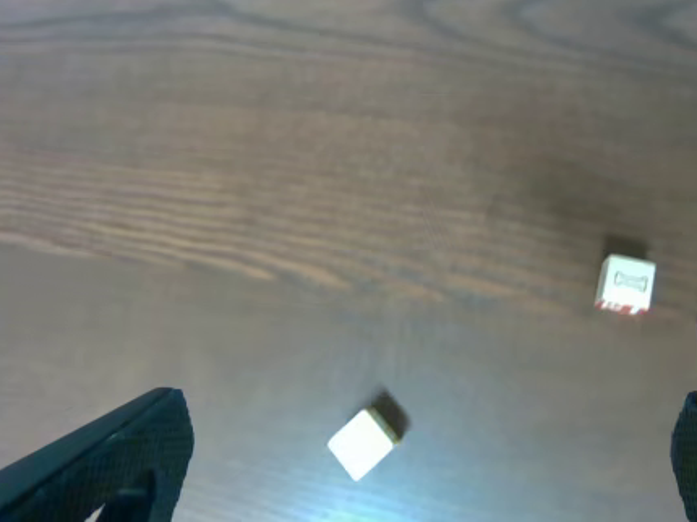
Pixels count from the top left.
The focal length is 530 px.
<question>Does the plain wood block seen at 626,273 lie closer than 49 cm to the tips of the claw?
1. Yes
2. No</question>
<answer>1</answer>
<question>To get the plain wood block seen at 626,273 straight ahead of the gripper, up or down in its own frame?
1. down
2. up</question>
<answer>1</answer>
